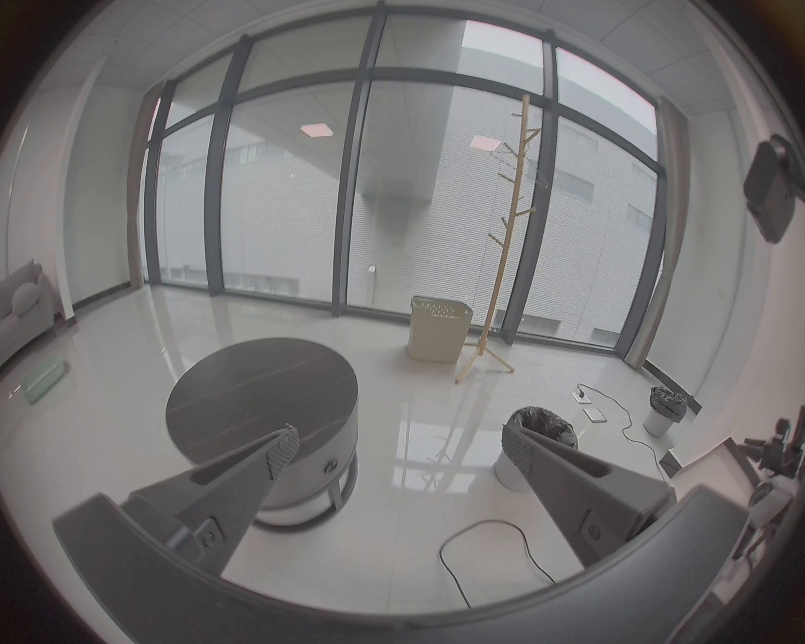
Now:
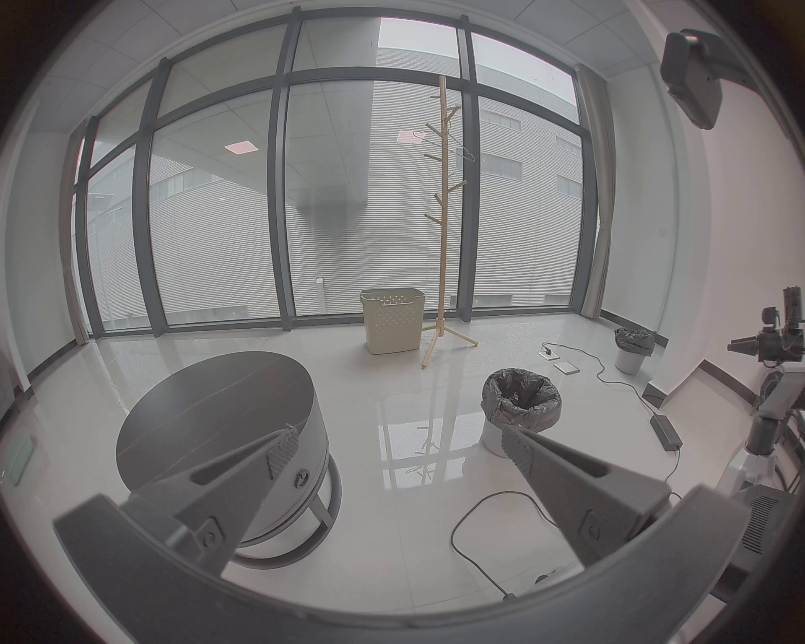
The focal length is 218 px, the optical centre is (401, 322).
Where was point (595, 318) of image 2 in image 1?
[637, 368]
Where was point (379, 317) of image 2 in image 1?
[425, 325]
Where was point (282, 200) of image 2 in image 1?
[352, 190]
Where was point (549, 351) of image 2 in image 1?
[582, 394]
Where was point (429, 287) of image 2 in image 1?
[478, 298]
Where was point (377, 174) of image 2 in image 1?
[446, 175]
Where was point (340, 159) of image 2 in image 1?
[412, 157]
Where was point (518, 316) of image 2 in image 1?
[561, 346]
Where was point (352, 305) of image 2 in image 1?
[400, 303]
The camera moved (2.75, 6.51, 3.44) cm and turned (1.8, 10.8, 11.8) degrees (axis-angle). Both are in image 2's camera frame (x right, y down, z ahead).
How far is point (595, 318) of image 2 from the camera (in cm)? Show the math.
Same point in image 1: (637, 368)
Lens distortion: too large to triangulate
Estimated depth ~ 189.4 cm
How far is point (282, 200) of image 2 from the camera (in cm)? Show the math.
Same point in image 1: (352, 190)
Lens distortion: too large to triangulate
Estimated depth ~ 136.9 cm
